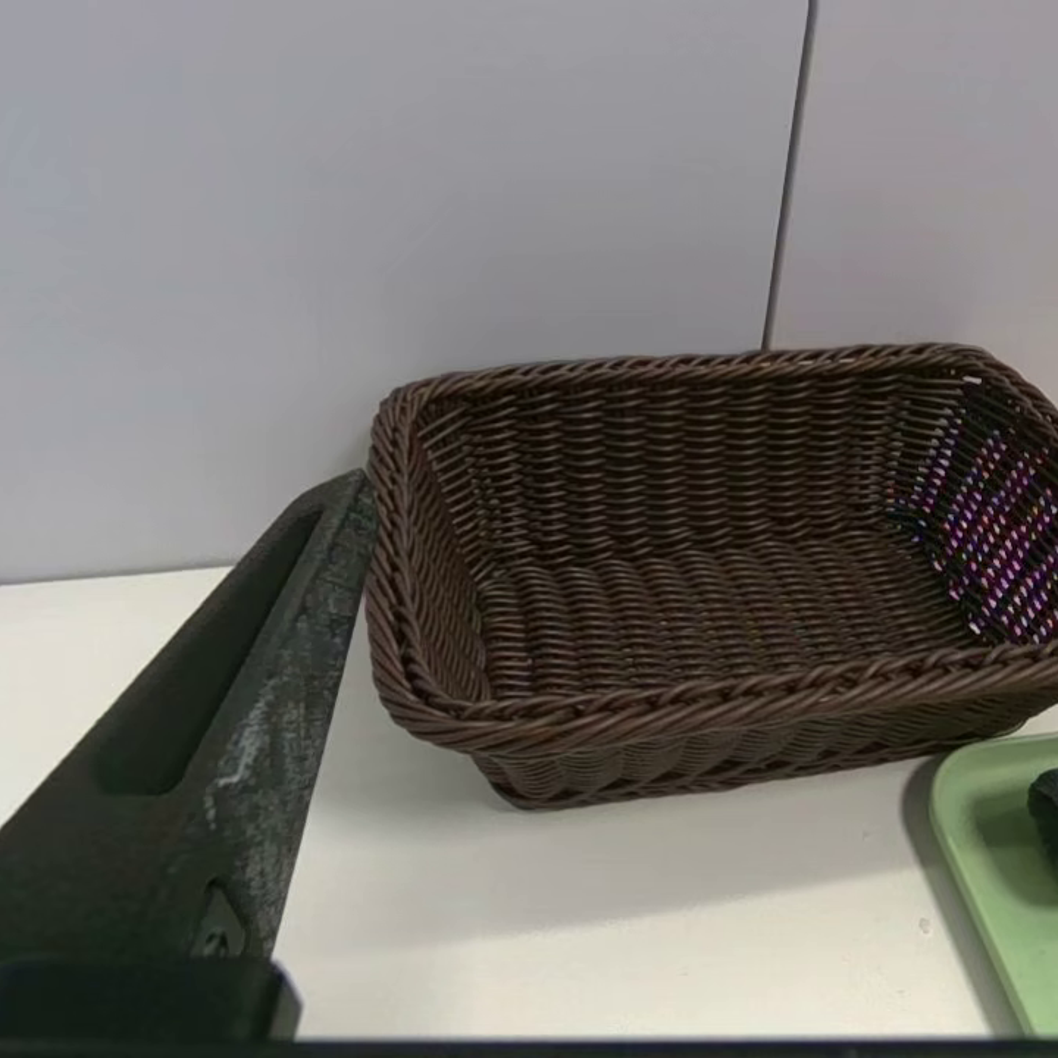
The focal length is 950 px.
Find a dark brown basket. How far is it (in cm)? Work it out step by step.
Position in the image: (728, 578)
Endpoints: (726, 356), (757, 778)
Size in pixels = √((757 - 726)² + (778 - 356)²) = 423 px
Actual size ≈ 18.8 cm
Distance = focal length × actual size / size in pixels = 950 × 18.8 / 423 = 42.2 cm
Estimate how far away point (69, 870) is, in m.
0.065
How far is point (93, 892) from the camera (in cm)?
6.4
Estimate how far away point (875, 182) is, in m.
0.404
